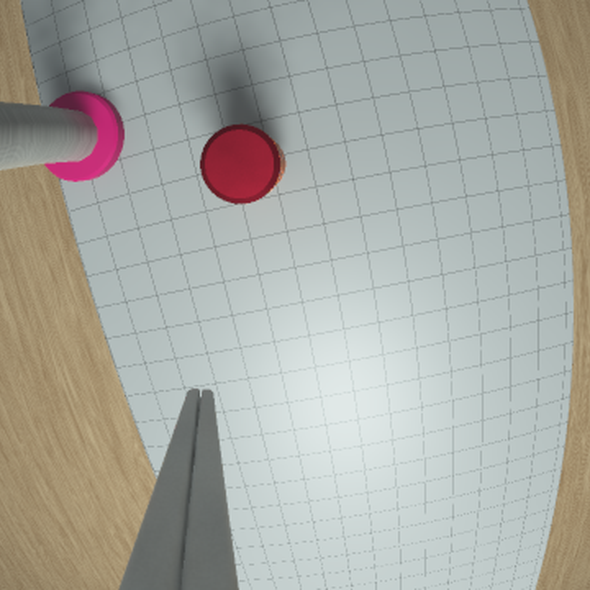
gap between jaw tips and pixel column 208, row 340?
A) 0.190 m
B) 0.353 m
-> B)
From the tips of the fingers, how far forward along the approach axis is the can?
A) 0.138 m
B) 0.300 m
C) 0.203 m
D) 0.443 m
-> C)
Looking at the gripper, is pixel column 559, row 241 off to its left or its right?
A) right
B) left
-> A)
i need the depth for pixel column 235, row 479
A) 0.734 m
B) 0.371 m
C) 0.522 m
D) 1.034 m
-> C)
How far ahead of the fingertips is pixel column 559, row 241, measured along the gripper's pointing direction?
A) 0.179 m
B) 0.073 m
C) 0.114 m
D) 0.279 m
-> D)
